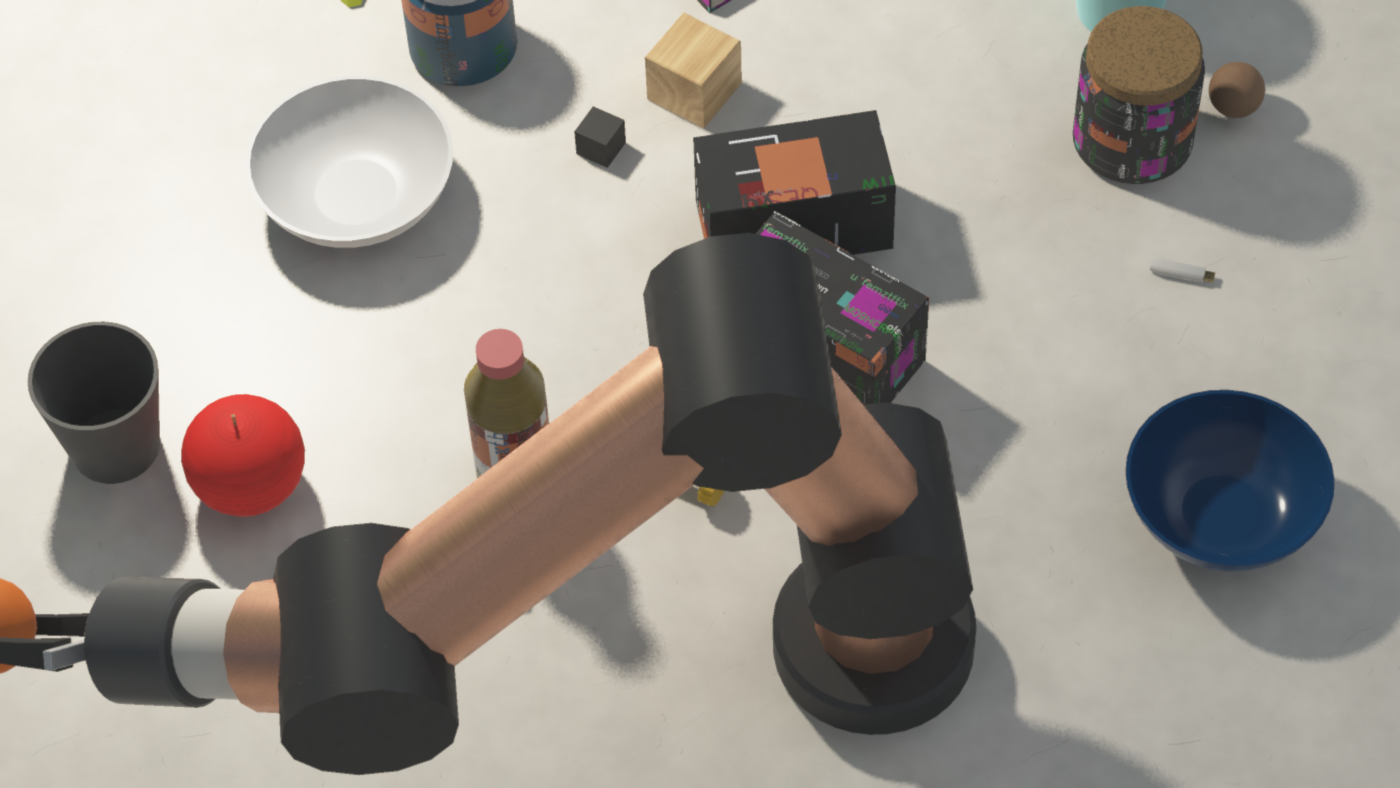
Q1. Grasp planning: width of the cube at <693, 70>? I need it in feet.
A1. 0.2 ft

